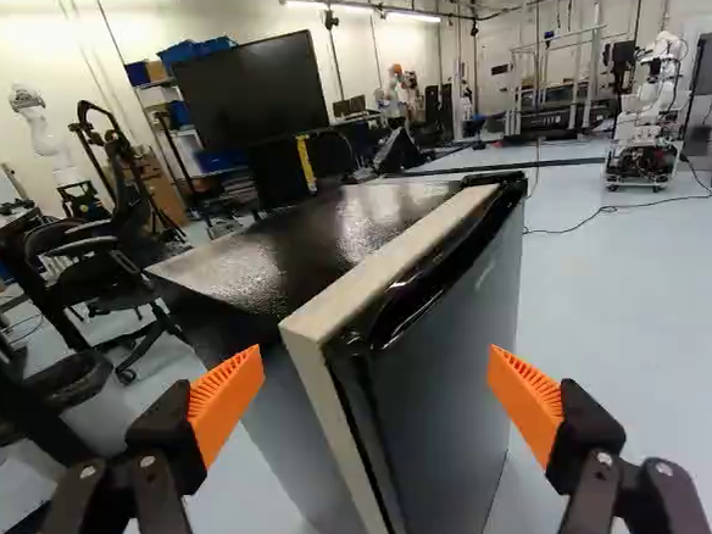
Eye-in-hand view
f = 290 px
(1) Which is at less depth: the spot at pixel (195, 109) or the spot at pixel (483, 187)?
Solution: the spot at pixel (483, 187)
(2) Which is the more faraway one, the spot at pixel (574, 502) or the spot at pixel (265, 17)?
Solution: the spot at pixel (265, 17)
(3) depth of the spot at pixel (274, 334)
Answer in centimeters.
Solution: 24.6cm
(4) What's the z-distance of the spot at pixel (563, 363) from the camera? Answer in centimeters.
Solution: 102.9cm
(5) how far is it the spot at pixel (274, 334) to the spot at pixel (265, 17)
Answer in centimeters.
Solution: 613.5cm
